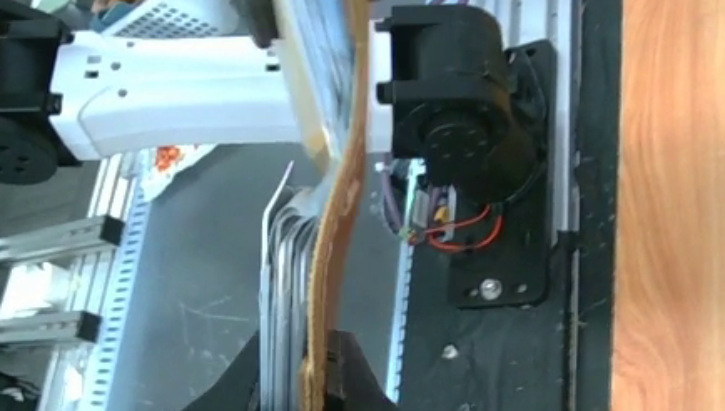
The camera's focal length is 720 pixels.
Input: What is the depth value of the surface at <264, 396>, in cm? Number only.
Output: 10.3
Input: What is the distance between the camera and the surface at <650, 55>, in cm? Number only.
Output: 48.8
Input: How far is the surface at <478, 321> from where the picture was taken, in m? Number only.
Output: 0.482
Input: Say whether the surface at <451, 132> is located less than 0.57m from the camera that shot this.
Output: Yes.
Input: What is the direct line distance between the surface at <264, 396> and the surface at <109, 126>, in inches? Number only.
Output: 13.4
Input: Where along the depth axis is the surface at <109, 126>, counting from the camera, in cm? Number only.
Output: 40.8
